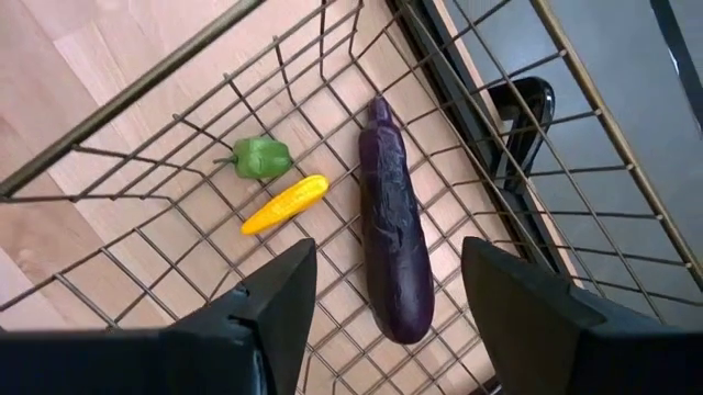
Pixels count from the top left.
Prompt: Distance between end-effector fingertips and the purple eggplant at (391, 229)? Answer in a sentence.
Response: Measured at the fingertips, my distance to the purple eggplant at (391, 229) is 11.2 centimeters.

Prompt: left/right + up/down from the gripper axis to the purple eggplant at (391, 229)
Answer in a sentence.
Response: It's 1.6 centimeters right and 4.0 centimeters down in the gripper's frame.

